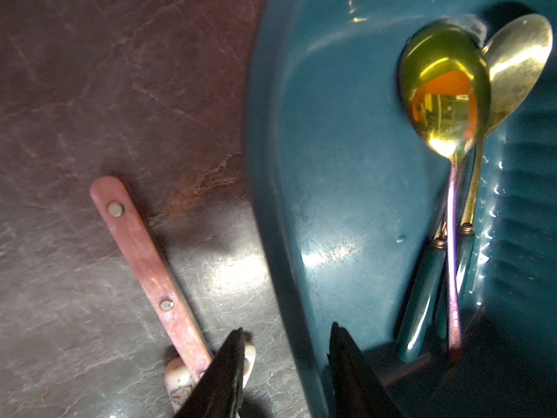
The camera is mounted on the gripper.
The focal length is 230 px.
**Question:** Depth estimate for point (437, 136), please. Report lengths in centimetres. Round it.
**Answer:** about 11 cm

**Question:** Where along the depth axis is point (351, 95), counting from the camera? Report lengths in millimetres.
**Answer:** about 105 mm

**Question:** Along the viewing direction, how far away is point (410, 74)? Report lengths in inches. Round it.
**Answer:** about 4 in

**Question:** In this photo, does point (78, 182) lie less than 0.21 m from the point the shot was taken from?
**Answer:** yes

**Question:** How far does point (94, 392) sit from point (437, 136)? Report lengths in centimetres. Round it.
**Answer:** about 22 cm

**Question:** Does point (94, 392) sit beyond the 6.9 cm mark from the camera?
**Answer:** yes

